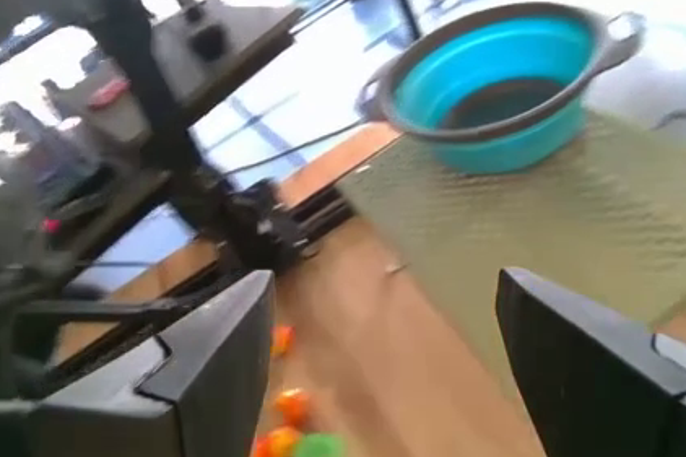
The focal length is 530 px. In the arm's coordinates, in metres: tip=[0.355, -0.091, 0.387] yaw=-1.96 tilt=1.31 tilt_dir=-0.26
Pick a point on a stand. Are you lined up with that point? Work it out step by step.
Stand: pixel (628, 213)
Where the gripper would land if it went straight down: below the picture
Offset right in the picture ≈ 0.106 m
Offset up in the picture ≈ 0.226 m
Picture right, in the arm's axes = (cos(yaw), sin(yaw)) = (cos(-1.96), sin(-1.96)) = (-0.379, -0.925)
Picture up, in the arm's axes = (-sin(yaw), cos(yaw)) = (0.925, -0.379)
Move = offset right * picture right + offset up * picture up = 0.106 * (-0.379, -0.925) + 0.226 * (0.925, -0.379) = (0.169, -0.184) m
Target = tip + move = (0.355, -0.091) + (0.169, -0.184) = (0.524, -0.275) m
Length of the move = sqrt(0.169^2 + (-0.184)^2) = 0.250 m
Lined up (within 0.02 m)? 0.250 >= 0.02, so no
